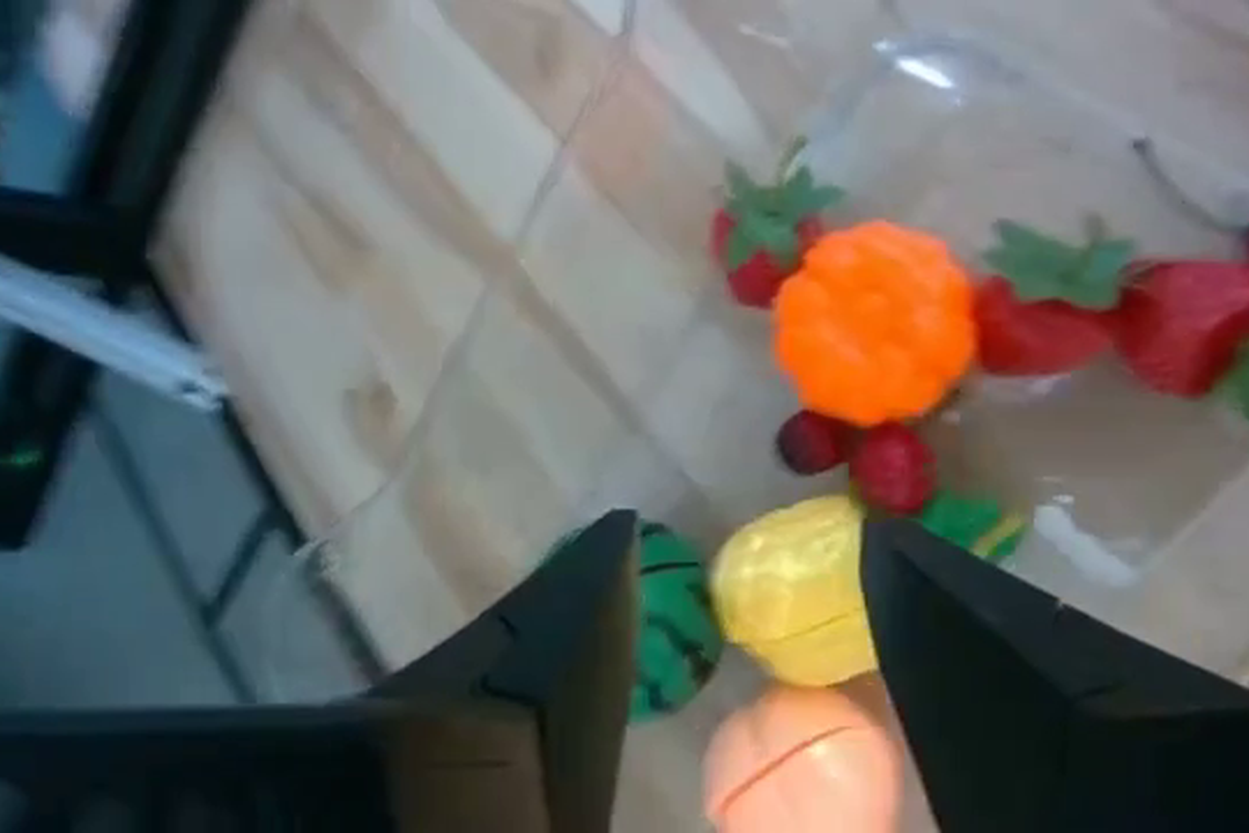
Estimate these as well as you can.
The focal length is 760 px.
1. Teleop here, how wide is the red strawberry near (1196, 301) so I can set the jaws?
Something like 2.5cm.
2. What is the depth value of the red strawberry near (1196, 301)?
Looks like 16.1cm.
